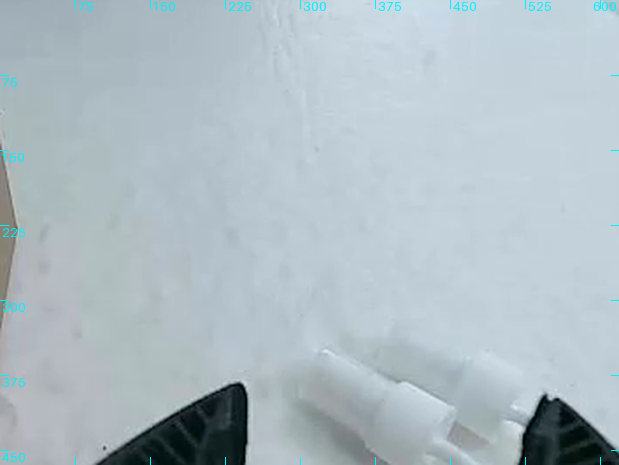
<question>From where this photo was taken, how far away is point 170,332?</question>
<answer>26.5cm.</answer>
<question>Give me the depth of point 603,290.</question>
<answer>30.2cm.</answer>
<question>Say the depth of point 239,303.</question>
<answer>27.8cm.</answer>
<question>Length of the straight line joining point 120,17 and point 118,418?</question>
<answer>22.8cm.</answer>
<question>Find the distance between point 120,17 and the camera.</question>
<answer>39.6cm.</answer>
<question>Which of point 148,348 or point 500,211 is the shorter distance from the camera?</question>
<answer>Point 148,348.</answer>
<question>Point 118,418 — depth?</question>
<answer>24.0cm.</answer>
